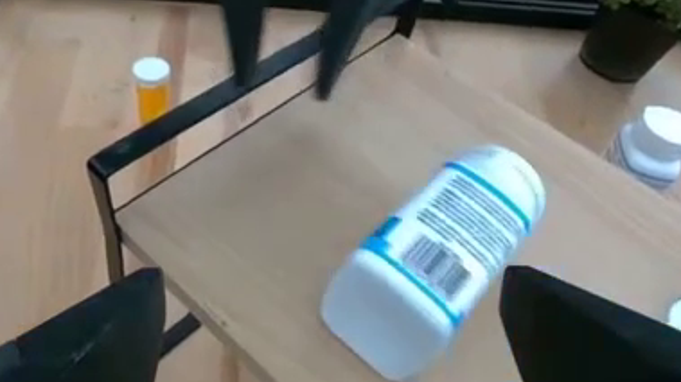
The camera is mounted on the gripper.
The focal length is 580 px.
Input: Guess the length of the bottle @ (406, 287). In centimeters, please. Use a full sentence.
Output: At its longest, the bottle @ (406, 287) measures roughly 9.0 cm.
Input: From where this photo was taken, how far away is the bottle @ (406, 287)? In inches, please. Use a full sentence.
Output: The bottle @ (406, 287) is at a depth of 6.6 in.
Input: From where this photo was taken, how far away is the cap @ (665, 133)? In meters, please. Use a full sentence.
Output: In this image, the depth of the cap @ (665, 133) is roughly 0.396 m.
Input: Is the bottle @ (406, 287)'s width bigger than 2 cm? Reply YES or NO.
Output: YES.
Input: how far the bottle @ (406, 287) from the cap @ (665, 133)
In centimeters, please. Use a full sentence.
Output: The distance from the bottle @ (406, 287) to the cap @ (665, 133) is 33.0 cm.
